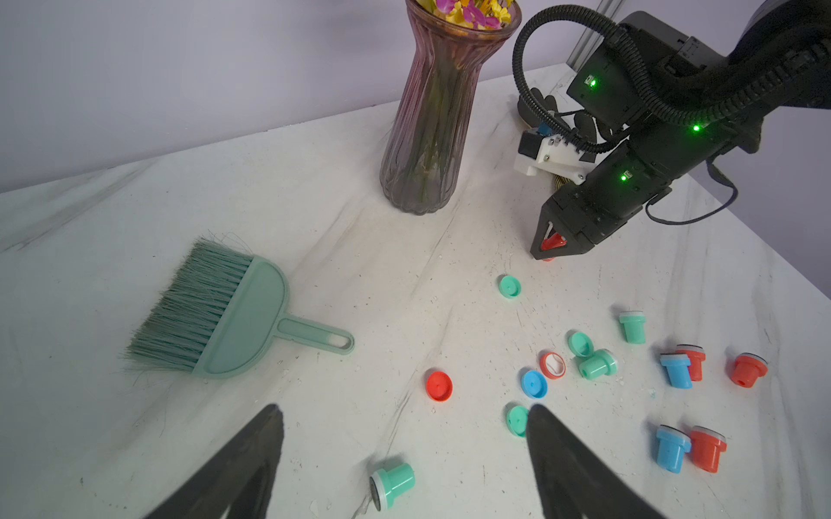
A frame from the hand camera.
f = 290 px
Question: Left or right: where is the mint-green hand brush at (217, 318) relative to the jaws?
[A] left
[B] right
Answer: A

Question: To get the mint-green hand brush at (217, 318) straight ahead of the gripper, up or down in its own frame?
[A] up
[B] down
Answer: B

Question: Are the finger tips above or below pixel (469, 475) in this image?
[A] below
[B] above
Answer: B

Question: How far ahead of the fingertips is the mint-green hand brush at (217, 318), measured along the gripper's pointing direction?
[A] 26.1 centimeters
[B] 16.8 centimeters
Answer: B

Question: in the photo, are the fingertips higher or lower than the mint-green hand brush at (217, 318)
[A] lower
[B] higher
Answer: A

